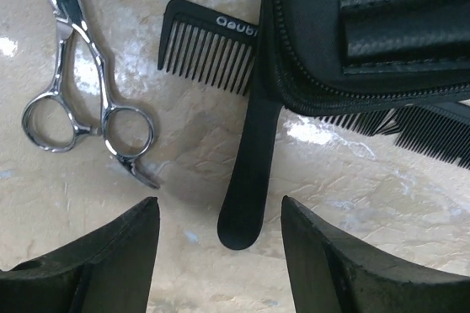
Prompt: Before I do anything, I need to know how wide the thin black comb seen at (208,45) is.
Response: 1.5 inches wide.

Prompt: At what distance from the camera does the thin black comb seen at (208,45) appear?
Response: Around 5.2 inches.

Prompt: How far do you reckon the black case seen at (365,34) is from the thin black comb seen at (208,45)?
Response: Estimated: 2.3 inches.

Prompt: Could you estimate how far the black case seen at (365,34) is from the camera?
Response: About 4.3 inches from the camera.

